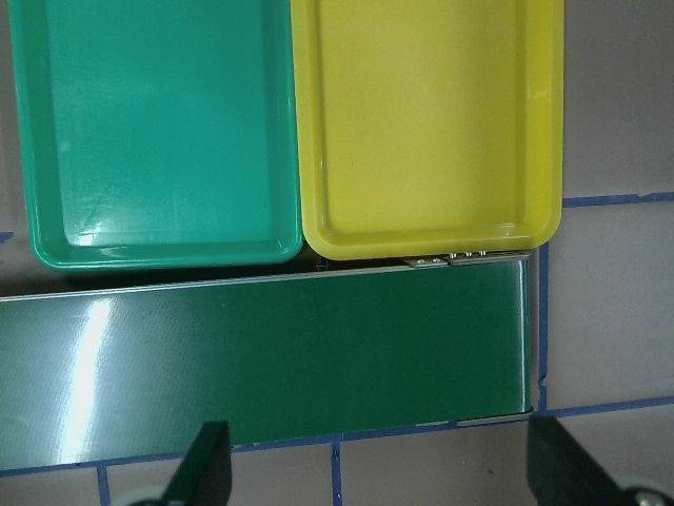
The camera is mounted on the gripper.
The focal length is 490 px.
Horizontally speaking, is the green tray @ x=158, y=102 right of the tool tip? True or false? False
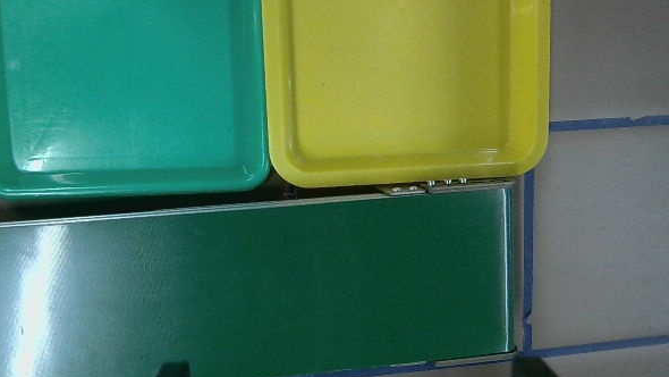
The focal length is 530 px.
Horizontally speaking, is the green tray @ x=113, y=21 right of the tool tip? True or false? False
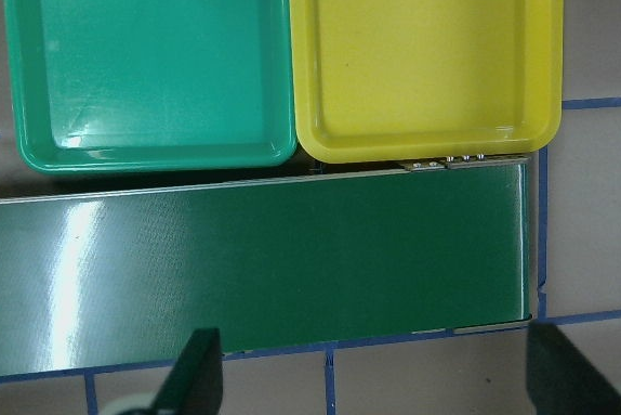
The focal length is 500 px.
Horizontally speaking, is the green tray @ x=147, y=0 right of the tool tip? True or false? False
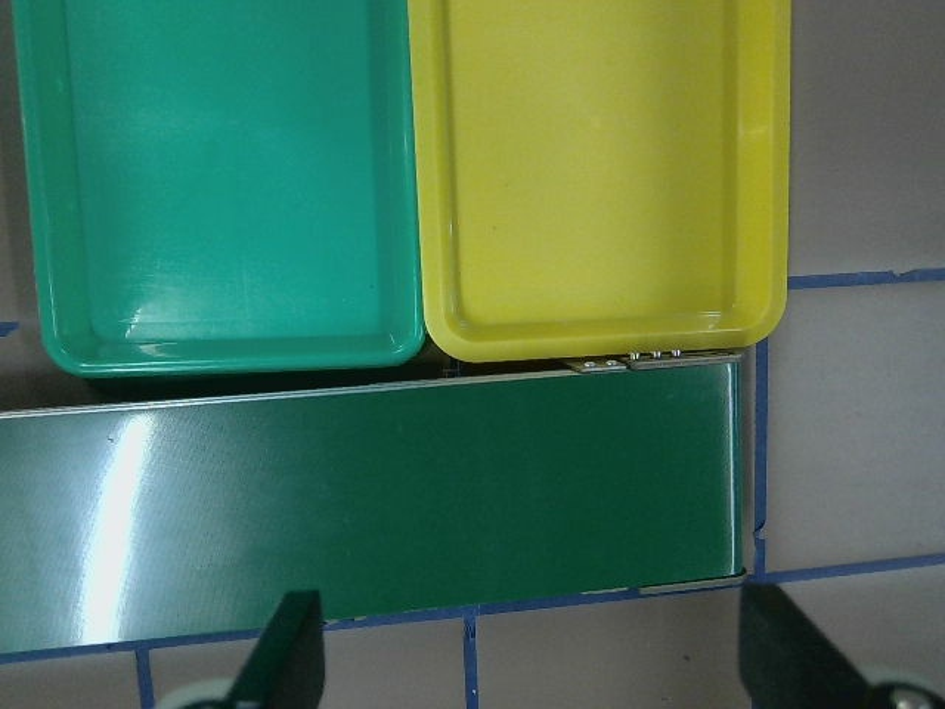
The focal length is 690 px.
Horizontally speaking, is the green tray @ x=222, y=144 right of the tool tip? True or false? False
